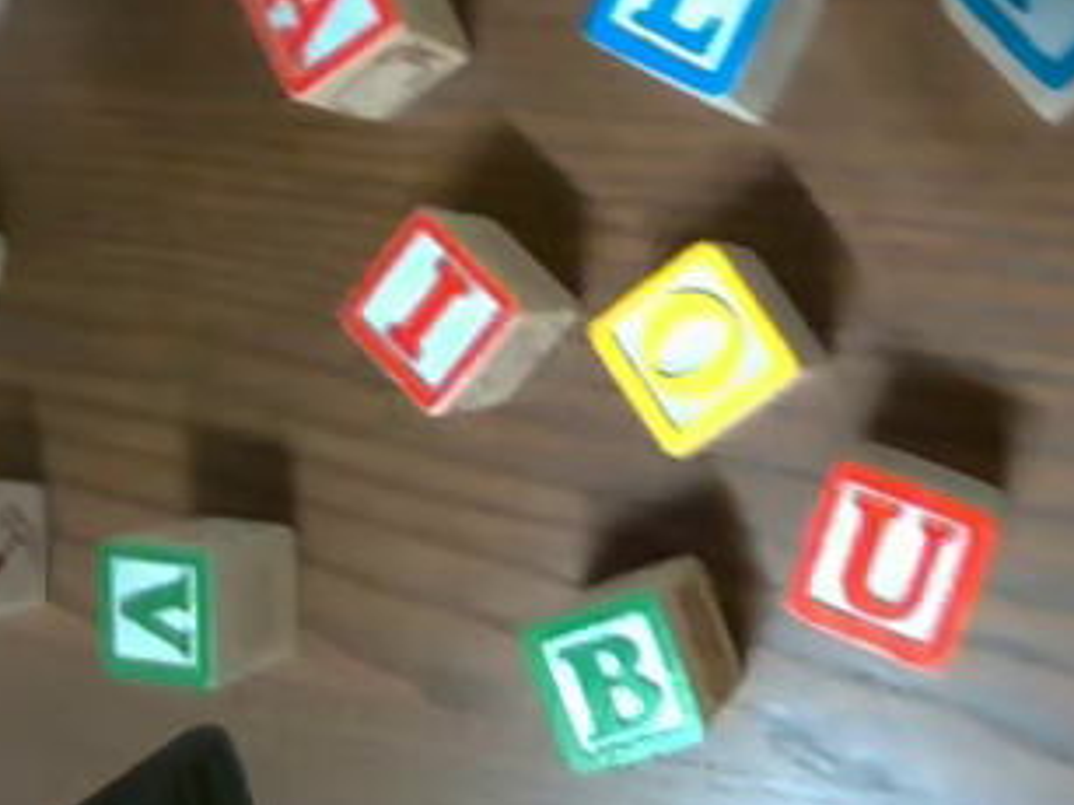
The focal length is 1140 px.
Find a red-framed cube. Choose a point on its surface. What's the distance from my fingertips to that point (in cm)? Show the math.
Where the fingertips would meet: at (685, 803), depth ~ 9.5 cm
Red-framed cube: at (904, 526), depth ~ 19.6 cm
Ahead = object depth - fingertip depth = 19.6 - 9.5 = 10.1 cm
Right of the fingertips ~ 3.7 cm
Down from the fingertips ~ -1.1 cm
Total distance = sqrt(ahead**2 + right**2 + down**2) = sqrt(10.1**2 + 3.7**2 + (-1.1)**2) = 10.8 cm
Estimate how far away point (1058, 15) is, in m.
0.183
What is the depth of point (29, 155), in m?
0.284
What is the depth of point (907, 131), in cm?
22.1
